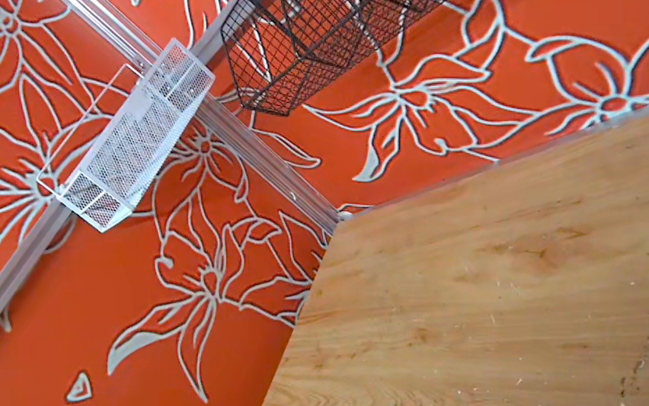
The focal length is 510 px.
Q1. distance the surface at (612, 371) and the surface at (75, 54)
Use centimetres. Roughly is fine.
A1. Roughly 81 centimeters in a straight line.

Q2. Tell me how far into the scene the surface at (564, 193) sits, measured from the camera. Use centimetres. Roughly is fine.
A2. Approximately 63 centimeters.

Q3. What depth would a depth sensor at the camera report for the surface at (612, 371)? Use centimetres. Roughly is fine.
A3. Roughly 46 centimeters.

